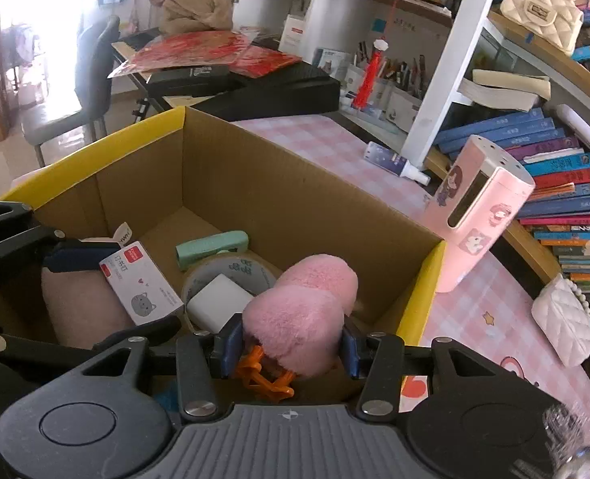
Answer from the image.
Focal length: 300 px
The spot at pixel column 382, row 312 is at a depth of 0.24 m.
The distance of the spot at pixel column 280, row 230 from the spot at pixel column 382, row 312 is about 0.11 m.
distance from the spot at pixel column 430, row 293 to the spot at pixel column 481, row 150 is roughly 0.16 m
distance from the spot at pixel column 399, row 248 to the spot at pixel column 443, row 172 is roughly 0.34 m
